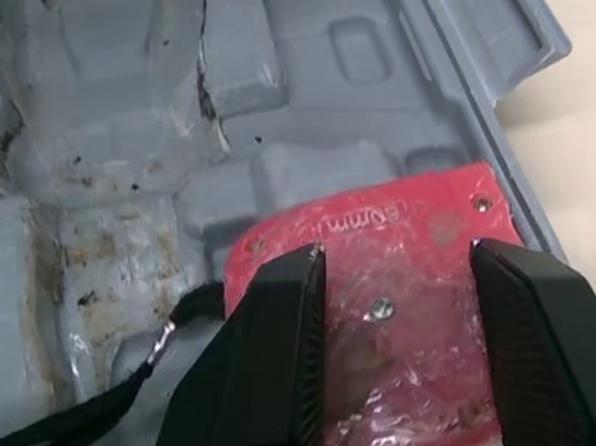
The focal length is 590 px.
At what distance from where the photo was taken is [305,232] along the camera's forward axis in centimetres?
11.4

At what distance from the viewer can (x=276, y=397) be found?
6.4 cm

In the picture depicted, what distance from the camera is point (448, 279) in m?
0.11

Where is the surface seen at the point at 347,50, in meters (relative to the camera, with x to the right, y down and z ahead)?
(0.015, -0.050, 0.168)

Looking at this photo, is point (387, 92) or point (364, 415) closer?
point (364, 415)

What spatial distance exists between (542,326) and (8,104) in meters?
0.14

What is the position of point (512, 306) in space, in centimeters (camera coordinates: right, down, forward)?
(3.0, 1.1, 8.0)

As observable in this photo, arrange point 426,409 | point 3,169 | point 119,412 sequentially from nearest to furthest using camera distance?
point 426,409 → point 119,412 → point 3,169

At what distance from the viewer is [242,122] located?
156 millimetres

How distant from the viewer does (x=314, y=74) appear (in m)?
0.16

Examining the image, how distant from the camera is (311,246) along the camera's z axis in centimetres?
9.8

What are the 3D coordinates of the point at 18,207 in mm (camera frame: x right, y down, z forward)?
(-60, -4, 133)

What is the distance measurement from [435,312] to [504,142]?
54 mm

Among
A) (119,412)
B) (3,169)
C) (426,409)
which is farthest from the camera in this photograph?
(3,169)

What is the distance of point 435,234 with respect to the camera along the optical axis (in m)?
0.11

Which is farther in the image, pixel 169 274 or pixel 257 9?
pixel 257 9

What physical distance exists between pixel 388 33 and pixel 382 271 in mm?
91

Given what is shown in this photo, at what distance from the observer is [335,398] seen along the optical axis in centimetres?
10.0

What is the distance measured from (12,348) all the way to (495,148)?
0.11m

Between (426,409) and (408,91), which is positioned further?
(408,91)

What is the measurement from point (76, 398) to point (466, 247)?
82 millimetres

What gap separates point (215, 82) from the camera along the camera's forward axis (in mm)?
152

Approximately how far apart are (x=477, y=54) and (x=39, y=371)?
12.4 centimetres
